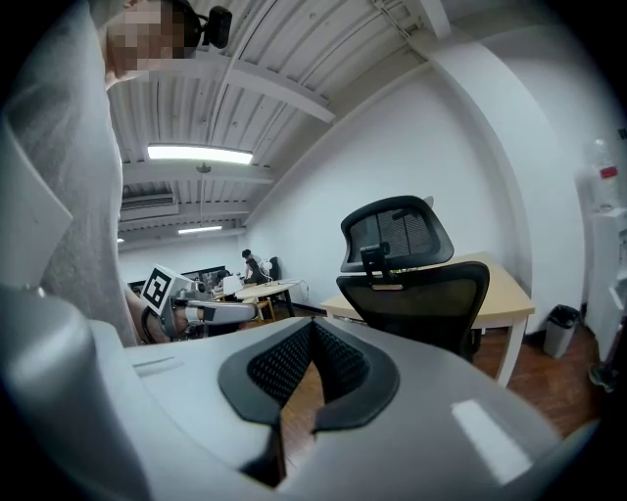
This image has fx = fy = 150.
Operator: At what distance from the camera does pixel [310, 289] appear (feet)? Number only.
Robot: 8.2
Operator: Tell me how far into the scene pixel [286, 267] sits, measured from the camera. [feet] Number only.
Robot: 9.8
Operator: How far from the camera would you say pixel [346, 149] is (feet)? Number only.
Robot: 5.1
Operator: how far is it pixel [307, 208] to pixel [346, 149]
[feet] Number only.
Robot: 3.3
